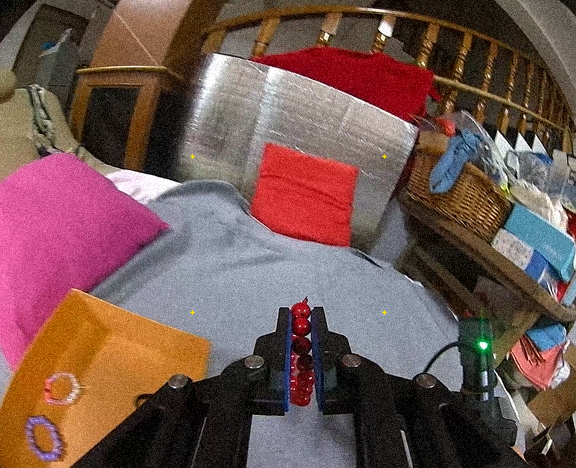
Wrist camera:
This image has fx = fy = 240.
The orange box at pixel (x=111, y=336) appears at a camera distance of 23 centimetres.
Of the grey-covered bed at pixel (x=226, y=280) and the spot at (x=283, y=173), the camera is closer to the grey-covered bed at pixel (x=226, y=280).
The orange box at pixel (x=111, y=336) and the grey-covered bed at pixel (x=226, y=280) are 25 centimetres apart.
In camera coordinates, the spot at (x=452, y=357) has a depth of 41 centimetres.
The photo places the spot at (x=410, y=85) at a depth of 87 centimetres.
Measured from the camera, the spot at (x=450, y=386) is 32 centimetres away.
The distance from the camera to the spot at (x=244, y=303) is 41 centimetres.
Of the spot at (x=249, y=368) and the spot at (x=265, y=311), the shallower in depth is the spot at (x=249, y=368).
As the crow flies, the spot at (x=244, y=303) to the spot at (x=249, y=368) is 35 centimetres.
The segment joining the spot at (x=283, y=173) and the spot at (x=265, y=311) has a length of 64 centimetres.
